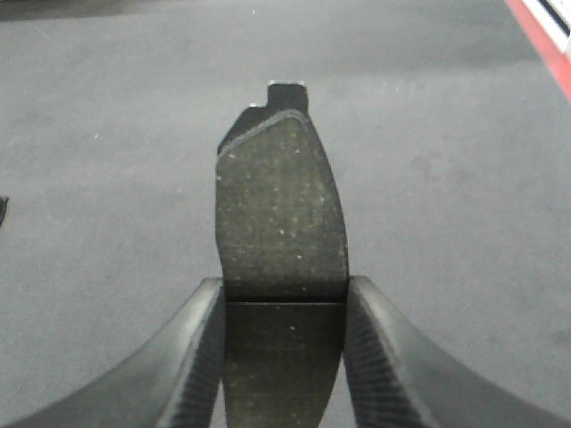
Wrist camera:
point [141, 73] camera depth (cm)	72.0
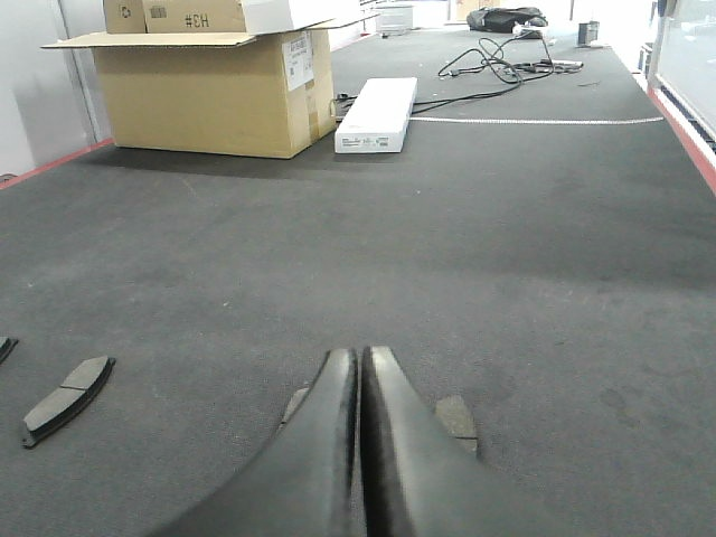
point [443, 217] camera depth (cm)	84.8
